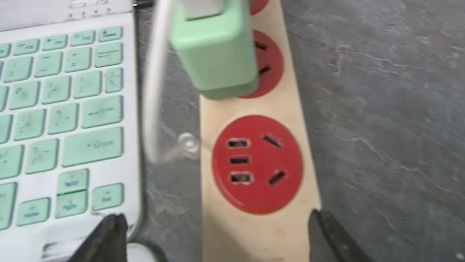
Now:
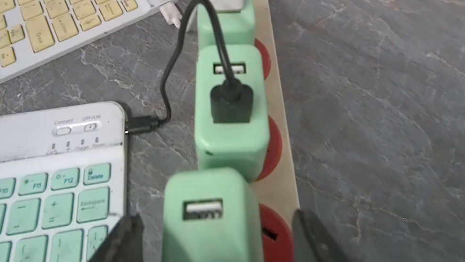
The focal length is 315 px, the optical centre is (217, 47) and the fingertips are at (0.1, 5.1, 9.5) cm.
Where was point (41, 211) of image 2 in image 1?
[63, 60]
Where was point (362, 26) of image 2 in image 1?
out of view
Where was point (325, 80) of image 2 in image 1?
out of view
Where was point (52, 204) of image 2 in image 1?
[73, 54]
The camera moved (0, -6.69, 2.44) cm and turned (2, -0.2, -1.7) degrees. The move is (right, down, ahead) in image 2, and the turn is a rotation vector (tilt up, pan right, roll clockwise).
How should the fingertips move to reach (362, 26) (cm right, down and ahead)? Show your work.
Match in image 1: out of view, so can't triangulate
Estimated depth ~ 23.5 cm
Right of the camera = (x - centre x) * depth / focal length = (362 - 217) * 23.5 / 315 = 10.8 cm
Down from the camera = (y - centre y) * depth / focal length = (26 - 47) * 23.5 / 315 = -1.6 cm
Offset = (right, down, depth) - fingertips = (10.8, -1.6, 23.5) - (0.1, 5.1, 9.5) = (10.7, -6.7, 14.0) cm
Would closing now pinch that exact spot? no
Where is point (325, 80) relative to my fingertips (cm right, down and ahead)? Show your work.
Match in image 1: out of view, so can't triangulate
Estimated depth ~ 20.9 cm
Right of the camera ~ 7.2 cm
Down from the camera ~ 2.0 cm
Offset = (right, down, depth) - fingertips = (7.2, 2.0, 20.9) - (0.1, 5.1, 9.5) = (7.1, -3.1, 11.4) cm
Would closing now pinch that exact spot? no
